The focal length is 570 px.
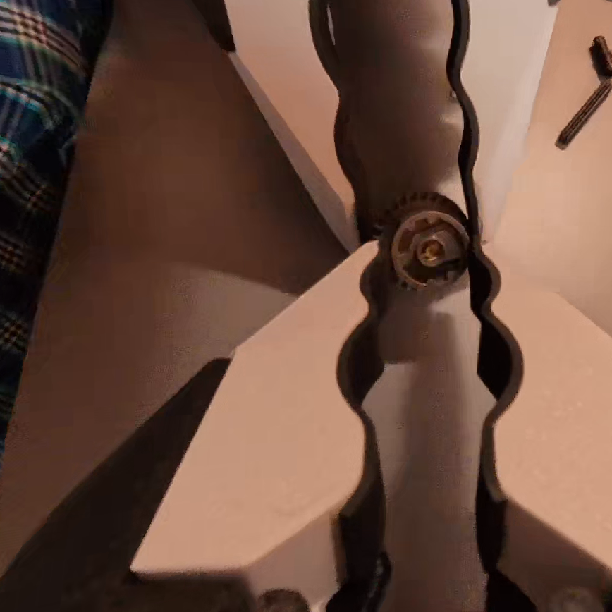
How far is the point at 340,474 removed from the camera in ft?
0.245

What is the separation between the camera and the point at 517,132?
13.4cm

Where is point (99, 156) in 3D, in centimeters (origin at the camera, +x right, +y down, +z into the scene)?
(-5.7, -4.5, 18.9)

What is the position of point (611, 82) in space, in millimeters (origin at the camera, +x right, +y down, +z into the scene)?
(109, -79, 180)

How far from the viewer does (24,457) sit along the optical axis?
16.0 cm

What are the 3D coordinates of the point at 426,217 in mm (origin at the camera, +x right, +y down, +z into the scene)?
(32, -22, 138)

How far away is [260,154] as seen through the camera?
7.30 inches

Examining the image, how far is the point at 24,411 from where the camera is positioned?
0.538 feet

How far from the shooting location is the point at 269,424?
84mm

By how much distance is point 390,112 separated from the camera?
188mm

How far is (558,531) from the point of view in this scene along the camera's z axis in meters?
0.062

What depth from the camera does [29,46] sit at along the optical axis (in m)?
0.151
